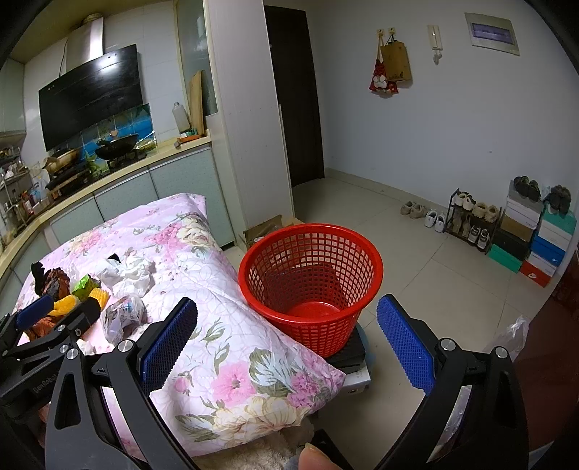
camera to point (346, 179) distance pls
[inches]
approximately 91.0in
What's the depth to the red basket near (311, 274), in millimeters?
approximately 414mm
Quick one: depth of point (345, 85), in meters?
approximately 1.703m
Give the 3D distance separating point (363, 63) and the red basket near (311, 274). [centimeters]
approximately 199.0cm
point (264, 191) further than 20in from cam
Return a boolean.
true
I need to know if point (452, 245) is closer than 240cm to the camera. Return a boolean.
true
